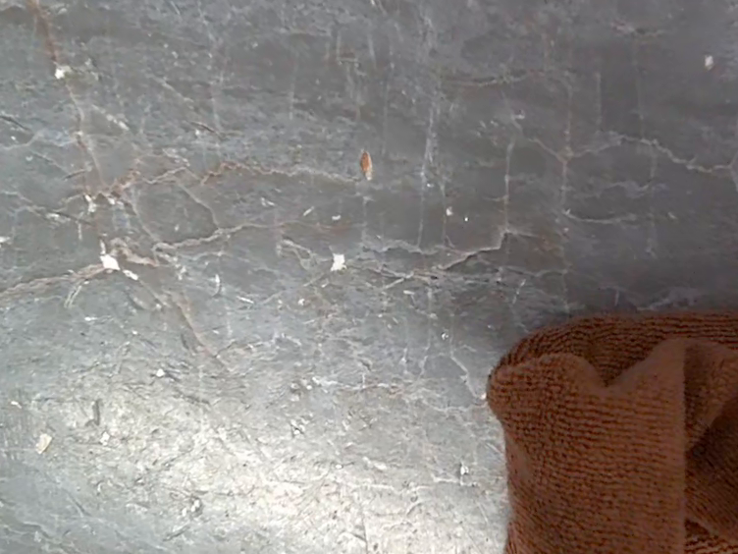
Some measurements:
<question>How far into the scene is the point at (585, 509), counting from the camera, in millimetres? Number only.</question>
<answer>126</answer>
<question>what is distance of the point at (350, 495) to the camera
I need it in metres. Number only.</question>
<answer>0.183</answer>
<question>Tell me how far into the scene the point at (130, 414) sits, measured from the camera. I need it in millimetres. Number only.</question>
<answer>194</answer>
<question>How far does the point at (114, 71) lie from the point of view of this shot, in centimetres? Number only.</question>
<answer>18.8</answer>
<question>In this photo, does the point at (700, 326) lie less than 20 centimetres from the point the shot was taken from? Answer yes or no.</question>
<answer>yes</answer>
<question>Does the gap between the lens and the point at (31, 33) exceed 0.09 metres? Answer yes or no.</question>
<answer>yes</answer>
